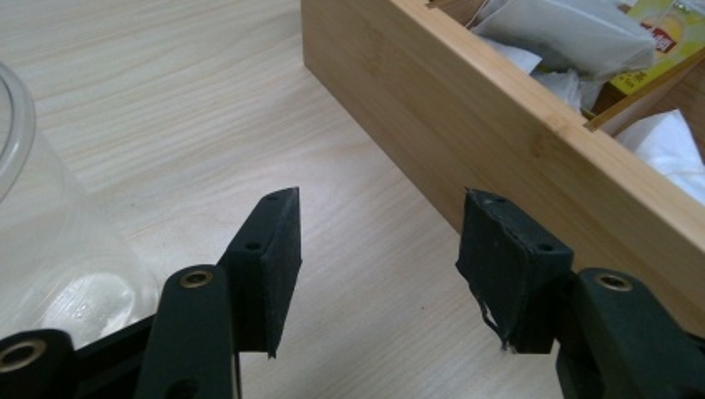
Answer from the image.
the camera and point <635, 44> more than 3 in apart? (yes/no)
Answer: yes
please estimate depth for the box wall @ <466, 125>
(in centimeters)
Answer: 13.1 cm
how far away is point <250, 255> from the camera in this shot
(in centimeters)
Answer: 7.1 cm
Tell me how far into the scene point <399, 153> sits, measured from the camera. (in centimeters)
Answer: 17.8 cm
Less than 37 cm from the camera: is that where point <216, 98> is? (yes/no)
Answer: yes
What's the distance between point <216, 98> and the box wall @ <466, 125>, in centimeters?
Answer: 14.4 cm
